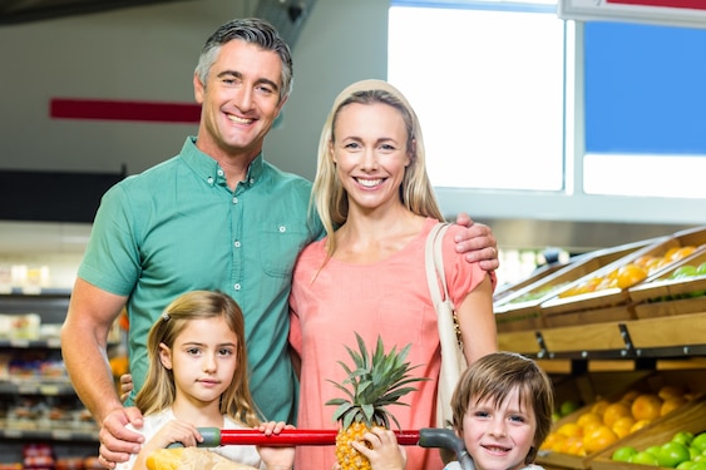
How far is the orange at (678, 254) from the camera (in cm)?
423.8
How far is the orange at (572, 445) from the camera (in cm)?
430.1
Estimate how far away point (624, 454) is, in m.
3.763
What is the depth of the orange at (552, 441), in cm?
458.6
